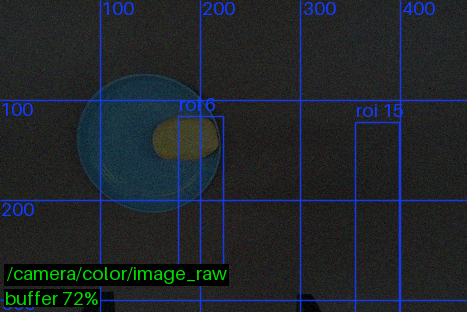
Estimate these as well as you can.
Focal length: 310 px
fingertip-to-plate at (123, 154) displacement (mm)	140 left, 74 up, 299 forward
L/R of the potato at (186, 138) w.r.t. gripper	left
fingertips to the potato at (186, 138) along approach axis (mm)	263
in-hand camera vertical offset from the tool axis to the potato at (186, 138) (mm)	94 up
